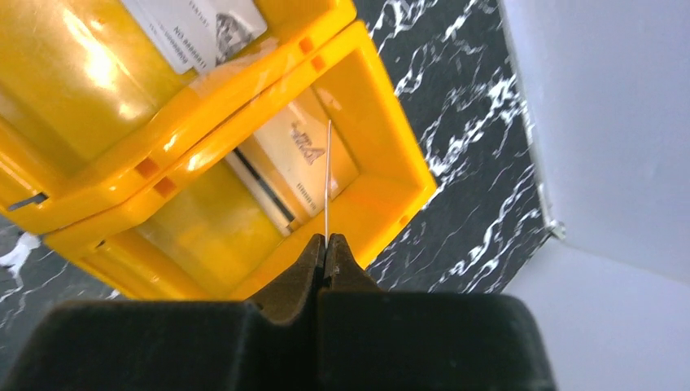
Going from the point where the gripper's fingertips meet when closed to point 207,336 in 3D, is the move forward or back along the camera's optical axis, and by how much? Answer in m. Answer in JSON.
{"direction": "back", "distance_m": 0.118}

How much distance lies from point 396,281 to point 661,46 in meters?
0.32

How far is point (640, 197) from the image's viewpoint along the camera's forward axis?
41.5 centimetres

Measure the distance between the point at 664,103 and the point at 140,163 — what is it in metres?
0.44

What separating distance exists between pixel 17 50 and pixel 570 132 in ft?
1.64

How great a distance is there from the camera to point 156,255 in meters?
0.20

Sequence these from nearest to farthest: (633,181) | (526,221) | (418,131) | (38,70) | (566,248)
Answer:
(38,70)
(418,131)
(633,181)
(526,221)
(566,248)

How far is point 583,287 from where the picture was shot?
0.49 metres

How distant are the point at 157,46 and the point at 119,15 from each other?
0.81 inches

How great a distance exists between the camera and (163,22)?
0.620ft

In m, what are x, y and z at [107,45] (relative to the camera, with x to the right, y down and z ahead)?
(-0.122, -0.079, 0.179)

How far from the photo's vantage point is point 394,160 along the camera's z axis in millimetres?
232

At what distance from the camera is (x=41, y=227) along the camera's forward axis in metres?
0.15

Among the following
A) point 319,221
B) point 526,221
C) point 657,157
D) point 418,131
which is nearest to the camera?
point 319,221

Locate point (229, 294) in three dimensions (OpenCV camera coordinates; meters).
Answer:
(-0.082, 0.068, 0.250)

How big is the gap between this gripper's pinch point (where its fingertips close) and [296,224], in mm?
118

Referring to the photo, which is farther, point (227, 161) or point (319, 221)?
point (319, 221)

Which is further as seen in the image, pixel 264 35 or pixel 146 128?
pixel 264 35

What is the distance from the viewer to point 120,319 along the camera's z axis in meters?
0.03

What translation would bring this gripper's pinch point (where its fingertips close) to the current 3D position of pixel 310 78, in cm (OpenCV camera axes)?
(-0.9, -7.4, 1.6)

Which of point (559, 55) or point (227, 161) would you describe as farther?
point (559, 55)

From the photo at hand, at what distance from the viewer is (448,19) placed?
0.32 m

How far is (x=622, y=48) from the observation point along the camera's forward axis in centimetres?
32.7

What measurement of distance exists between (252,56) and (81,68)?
8.7 centimetres

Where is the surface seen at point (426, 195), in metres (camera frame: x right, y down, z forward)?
(0.053, -0.003, 0.233)

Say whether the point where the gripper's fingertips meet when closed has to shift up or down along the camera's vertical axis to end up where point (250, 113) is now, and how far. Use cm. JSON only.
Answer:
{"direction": "up", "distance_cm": 5.5}

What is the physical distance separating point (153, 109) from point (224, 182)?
0.06 meters
